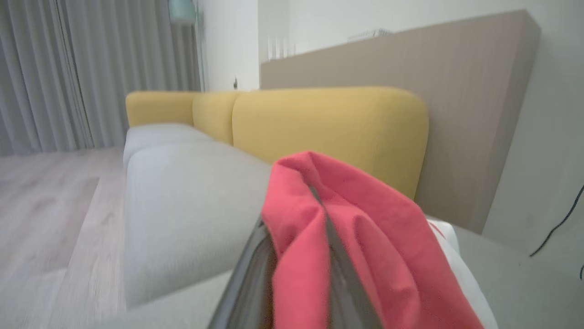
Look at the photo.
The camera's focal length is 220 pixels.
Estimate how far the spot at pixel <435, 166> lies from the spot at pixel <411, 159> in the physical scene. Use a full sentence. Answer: The segment joining the spot at pixel <411, 159> and the spot at pixel <435, 166> has a length of 0.12 m.
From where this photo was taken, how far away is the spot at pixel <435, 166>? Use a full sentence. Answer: The spot at pixel <435, 166> appears at a camera distance of 0.76 m.
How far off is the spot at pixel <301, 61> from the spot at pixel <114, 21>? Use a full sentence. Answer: The spot at pixel <114, 21> and the spot at pixel <301, 61> are 2.77 m apart.
